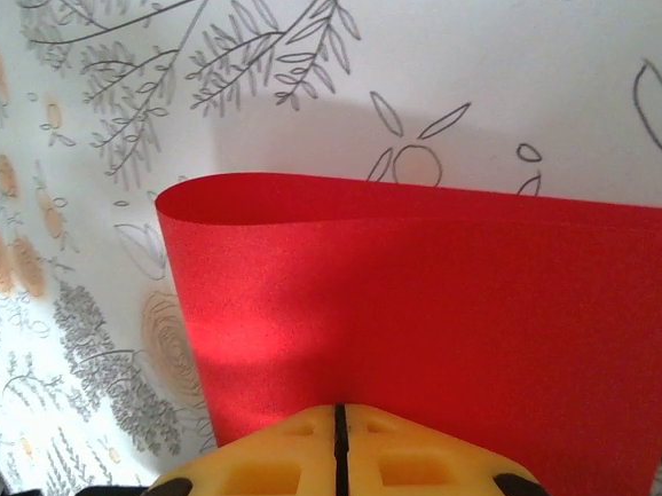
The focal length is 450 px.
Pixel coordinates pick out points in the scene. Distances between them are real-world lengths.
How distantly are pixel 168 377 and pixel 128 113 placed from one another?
0.08 meters

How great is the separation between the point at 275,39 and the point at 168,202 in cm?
3.9

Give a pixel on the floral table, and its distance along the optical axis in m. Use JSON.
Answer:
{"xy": [481, 72], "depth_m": 0.068}

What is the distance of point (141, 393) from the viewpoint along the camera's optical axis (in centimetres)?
16.2

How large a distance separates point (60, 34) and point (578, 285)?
15.4cm

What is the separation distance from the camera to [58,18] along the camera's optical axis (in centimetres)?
13.3

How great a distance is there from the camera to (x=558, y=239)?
0.213 feet

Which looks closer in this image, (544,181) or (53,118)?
(544,181)

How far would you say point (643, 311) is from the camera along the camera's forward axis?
0.204 ft

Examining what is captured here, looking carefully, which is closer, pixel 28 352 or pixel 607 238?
pixel 607 238

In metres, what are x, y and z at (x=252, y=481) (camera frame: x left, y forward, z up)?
(0.012, 0.069, -0.036)

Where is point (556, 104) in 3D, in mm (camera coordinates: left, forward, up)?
(-32, 63, 20)

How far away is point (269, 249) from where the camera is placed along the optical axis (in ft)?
0.28

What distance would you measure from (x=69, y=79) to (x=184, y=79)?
5.7 cm

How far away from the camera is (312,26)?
8.4 cm

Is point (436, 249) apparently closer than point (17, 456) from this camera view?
Yes

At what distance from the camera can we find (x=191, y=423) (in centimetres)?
14.6

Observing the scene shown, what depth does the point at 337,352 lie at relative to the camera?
0.09 m
